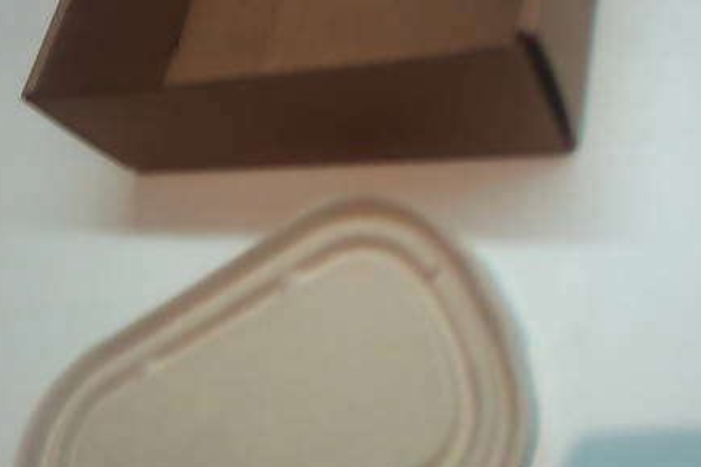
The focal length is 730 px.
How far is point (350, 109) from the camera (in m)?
0.245
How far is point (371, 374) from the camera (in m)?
0.247
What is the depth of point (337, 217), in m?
0.272
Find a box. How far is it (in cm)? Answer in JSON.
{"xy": [318, 20], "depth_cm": 32.2}
